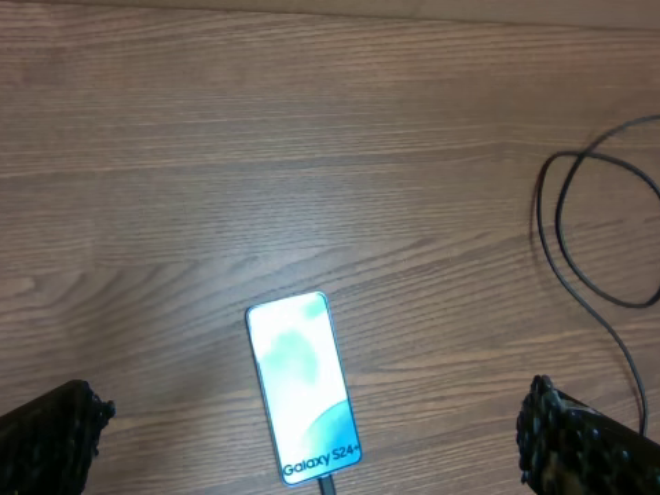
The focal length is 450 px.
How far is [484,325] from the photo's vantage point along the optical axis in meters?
0.471

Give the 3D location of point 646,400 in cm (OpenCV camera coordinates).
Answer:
(36.0, 17.4, 51.4)

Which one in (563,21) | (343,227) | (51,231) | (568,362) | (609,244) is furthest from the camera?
(563,21)

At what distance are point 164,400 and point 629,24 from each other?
727mm

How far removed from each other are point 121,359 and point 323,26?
15.28 inches

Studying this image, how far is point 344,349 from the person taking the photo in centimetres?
42.4

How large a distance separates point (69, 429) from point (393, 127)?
44.7 centimetres

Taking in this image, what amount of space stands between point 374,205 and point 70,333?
30.0cm

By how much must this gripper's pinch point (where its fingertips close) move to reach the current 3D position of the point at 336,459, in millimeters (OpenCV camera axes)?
(9, 154, 300)

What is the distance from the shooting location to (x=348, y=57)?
18.94 inches

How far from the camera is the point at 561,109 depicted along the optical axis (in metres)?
0.552

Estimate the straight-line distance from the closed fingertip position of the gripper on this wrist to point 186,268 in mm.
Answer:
326

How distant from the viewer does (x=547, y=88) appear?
1.811 feet

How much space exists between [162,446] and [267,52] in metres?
0.383

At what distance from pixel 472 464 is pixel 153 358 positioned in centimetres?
32.0

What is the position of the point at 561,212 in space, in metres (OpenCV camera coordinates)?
(0.268, -0.041, 0.525)

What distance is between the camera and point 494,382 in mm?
463

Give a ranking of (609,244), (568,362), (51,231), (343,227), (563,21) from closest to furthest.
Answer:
(51,231)
(343,227)
(568,362)
(609,244)
(563,21)

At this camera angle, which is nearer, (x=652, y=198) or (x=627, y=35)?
(x=652, y=198)

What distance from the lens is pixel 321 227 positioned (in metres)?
0.439

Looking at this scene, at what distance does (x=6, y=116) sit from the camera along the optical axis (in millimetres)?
376

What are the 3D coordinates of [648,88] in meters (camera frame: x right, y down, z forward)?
(0.422, -0.211, 0.601)

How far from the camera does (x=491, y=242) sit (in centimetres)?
49.1

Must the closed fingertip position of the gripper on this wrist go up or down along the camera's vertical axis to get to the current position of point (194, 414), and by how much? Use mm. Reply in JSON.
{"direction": "down", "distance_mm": 109}

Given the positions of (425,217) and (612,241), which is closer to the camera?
(425,217)

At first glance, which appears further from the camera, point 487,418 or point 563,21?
point 563,21

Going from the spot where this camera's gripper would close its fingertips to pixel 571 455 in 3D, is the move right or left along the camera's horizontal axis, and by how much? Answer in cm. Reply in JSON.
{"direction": "right", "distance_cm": 4.8}
